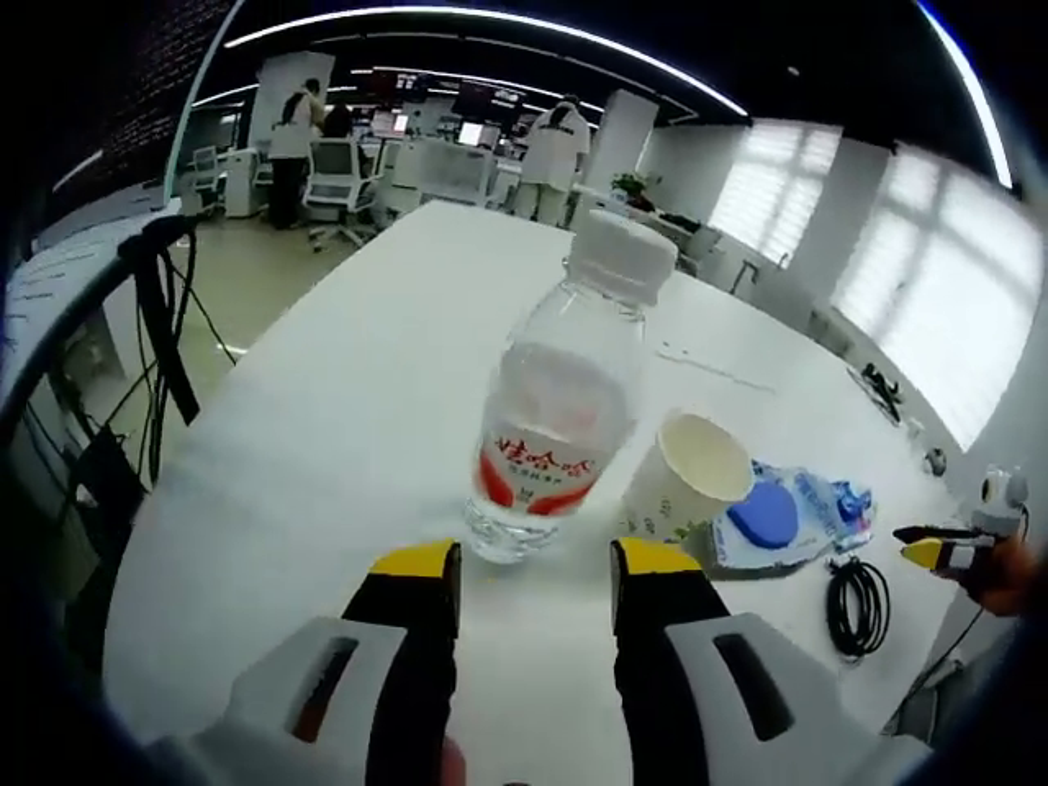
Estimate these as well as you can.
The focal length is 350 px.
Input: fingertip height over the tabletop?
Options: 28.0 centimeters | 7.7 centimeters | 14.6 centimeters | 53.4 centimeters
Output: 7.7 centimeters
